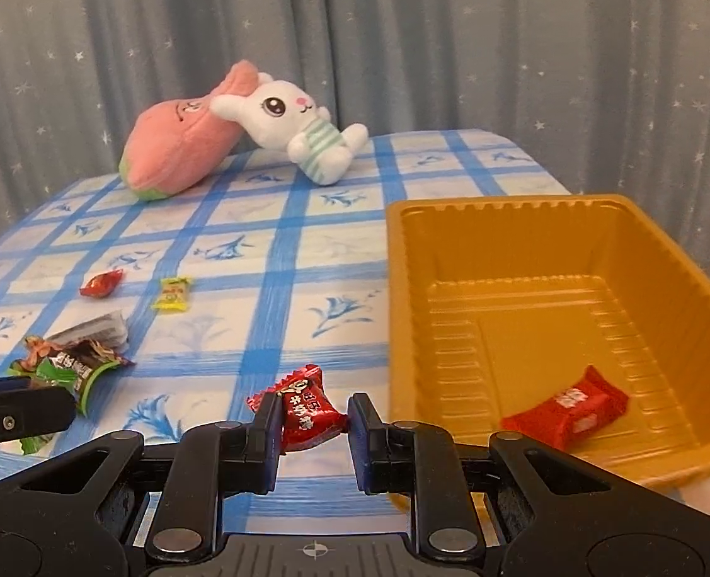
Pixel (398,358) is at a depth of 223 mm.
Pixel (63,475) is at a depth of 69 mm.
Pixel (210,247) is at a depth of 473 mm.
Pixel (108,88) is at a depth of 749 mm.
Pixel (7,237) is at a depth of 585 mm.
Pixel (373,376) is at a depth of 306 mm.
